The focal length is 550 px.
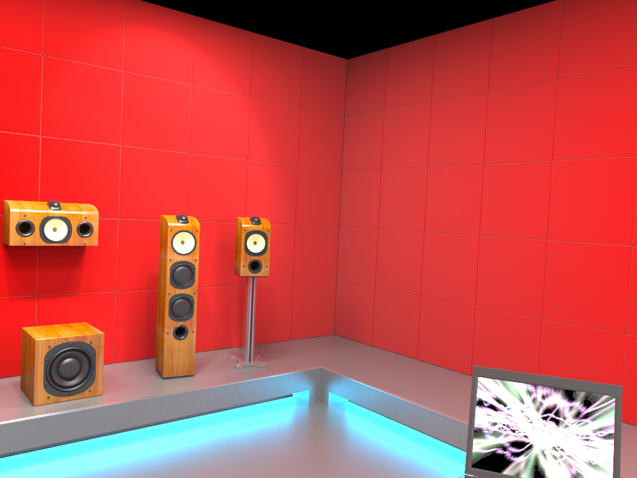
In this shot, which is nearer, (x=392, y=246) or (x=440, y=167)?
(x=440, y=167)

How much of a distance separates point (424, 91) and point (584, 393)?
3.32m

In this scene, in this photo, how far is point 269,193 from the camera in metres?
4.53

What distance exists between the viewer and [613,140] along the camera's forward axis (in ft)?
10.4

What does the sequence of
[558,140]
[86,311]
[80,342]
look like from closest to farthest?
[80,342] → [558,140] → [86,311]

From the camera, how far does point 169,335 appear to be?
11.5ft

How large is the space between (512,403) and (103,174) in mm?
3130

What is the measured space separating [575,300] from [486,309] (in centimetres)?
63

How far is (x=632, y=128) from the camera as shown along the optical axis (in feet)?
10.2

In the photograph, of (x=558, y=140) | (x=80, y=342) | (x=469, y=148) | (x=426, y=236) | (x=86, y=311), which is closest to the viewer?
(x=80, y=342)

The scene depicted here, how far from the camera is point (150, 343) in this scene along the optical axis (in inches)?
156

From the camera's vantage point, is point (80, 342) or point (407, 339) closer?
point (80, 342)

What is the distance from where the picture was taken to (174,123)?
157 inches

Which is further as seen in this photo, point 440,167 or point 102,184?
point 440,167

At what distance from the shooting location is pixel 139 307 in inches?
154

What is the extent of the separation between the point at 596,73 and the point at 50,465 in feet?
12.2

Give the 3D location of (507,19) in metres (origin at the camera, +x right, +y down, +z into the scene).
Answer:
(1.27, -1.47, 3.71)

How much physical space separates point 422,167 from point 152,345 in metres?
2.42

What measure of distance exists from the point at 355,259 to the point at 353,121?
122cm

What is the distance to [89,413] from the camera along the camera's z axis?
295 centimetres

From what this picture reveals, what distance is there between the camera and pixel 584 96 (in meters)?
3.31

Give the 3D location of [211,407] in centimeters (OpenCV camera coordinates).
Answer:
(-66, 105, 342)

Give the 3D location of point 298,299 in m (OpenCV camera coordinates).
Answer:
(-0.17, 0.52, 4.79)
